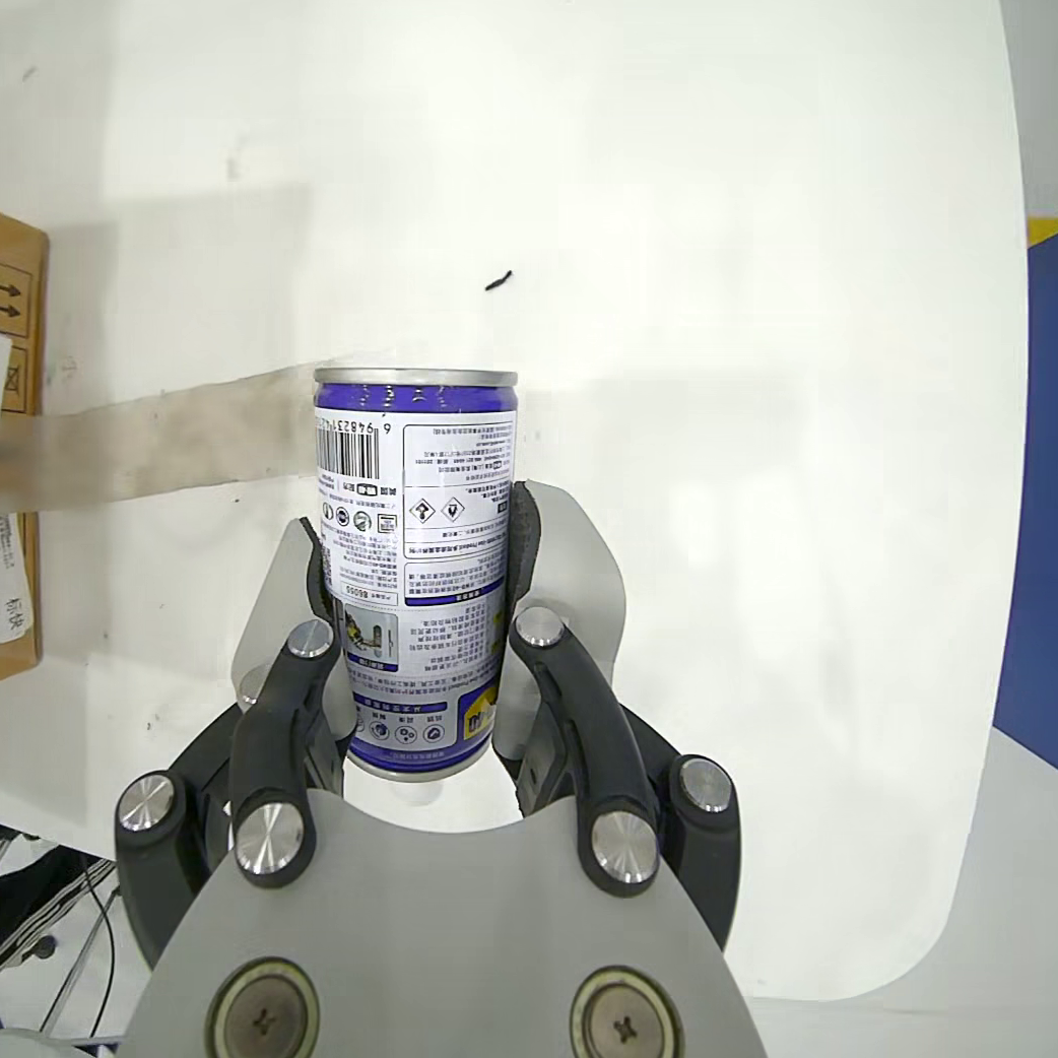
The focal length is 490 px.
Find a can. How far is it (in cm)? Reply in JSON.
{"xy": [414, 448], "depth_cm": 9.3}
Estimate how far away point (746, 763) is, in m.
0.182
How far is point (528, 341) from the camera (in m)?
0.188
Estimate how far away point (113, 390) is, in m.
0.239
